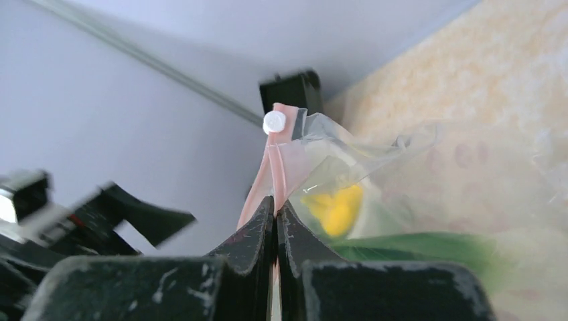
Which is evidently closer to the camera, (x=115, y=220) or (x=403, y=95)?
(x=115, y=220)

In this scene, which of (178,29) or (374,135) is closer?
(374,135)

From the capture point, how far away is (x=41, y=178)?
297 mm

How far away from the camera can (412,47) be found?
2.217 ft

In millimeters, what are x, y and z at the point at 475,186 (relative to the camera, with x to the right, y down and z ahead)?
(293, 37, 439)

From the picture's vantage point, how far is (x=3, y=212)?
27.5 centimetres

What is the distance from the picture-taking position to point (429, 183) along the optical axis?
49.0 cm

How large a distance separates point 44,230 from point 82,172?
1.928 ft

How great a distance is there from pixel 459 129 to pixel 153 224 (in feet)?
1.603

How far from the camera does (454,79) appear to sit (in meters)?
0.532

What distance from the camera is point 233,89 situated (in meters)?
1.029

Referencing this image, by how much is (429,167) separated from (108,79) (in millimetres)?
920

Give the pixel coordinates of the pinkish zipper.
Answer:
[279, 172]

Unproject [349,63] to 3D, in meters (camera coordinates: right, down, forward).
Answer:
(0.185, -0.278, 0.813)

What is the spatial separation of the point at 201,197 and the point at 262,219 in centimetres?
87.8

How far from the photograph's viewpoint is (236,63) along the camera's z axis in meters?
0.911

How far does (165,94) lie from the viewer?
971 mm

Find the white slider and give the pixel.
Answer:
[273, 122]

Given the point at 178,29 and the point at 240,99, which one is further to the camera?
the point at 240,99
